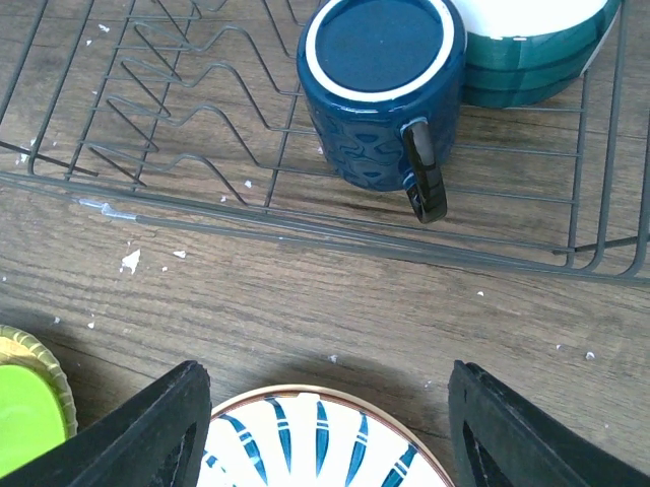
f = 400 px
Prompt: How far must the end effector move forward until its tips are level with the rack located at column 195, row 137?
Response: 25.9 centimeters or so.

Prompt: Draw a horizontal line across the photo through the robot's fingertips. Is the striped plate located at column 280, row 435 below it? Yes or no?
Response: Yes.

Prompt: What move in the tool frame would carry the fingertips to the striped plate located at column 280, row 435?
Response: Move the gripper 2.8 centimeters to the left, 13.4 centimeters down and 9.4 centimeters forward.

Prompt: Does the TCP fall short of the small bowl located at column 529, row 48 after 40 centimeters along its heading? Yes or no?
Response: no

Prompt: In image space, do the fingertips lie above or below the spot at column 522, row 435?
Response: In the shot, the fingertips are above the spot at column 522, row 435.

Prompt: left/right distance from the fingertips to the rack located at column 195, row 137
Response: Around 11.0 centimeters to the left.

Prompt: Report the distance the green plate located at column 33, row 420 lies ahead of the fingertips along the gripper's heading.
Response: Around 12.8 centimeters to go.

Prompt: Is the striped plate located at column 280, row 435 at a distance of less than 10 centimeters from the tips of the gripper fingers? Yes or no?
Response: no

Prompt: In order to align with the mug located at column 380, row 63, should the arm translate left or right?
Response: Right, as far as I can tell.

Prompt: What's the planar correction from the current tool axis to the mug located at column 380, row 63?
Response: The in-plane displacement from the gripper axis to the mug located at column 380, row 63 amounts to 2.4 centimeters to the right and 7.0 centimeters up.

